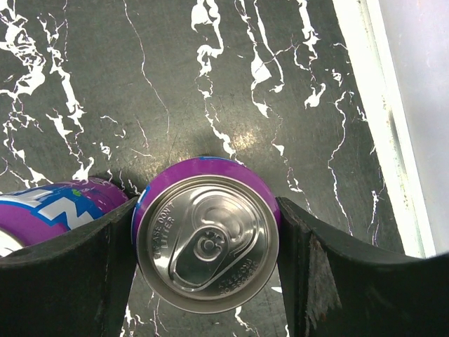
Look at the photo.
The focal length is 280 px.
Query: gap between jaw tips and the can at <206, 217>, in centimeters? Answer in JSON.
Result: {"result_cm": 4.1}
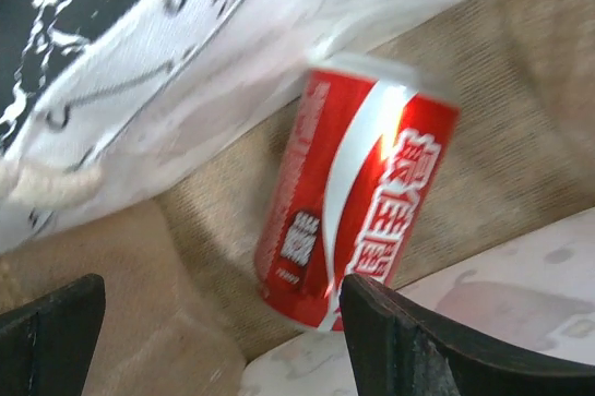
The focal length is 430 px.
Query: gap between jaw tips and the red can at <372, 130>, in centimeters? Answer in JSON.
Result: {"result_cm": 7.9}
